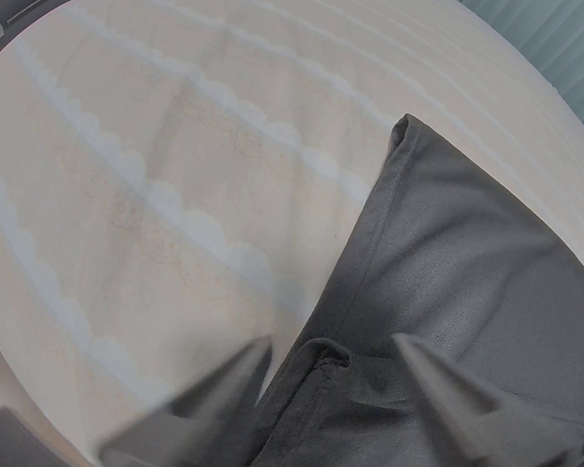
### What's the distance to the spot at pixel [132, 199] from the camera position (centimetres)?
11.8

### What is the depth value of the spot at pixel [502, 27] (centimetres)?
64.1

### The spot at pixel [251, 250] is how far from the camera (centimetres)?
12.2

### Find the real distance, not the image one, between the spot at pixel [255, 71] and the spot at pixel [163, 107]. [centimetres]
7.3

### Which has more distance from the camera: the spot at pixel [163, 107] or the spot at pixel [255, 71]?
spot at pixel [255, 71]

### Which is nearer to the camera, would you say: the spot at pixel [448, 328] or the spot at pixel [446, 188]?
spot at pixel [448, 328]

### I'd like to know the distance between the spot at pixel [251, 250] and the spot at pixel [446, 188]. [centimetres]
14.1

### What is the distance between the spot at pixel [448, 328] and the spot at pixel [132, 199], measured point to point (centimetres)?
19.4

